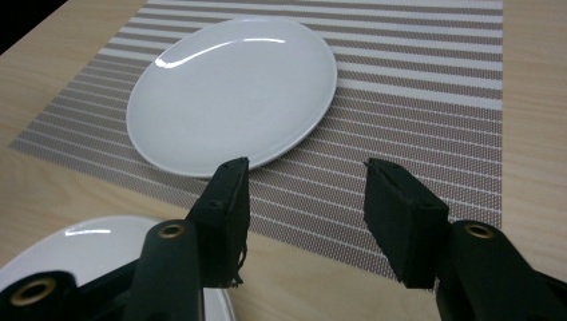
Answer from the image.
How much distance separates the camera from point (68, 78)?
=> Roughly 35.9 centimetres
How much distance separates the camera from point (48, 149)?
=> Roughly 29.6 centimetres
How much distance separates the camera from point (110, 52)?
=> Roughly 37.2 centimetres
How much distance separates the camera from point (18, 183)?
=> Roughly 27.8 centimetres
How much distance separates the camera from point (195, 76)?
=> Roughly 30.7 centimetres
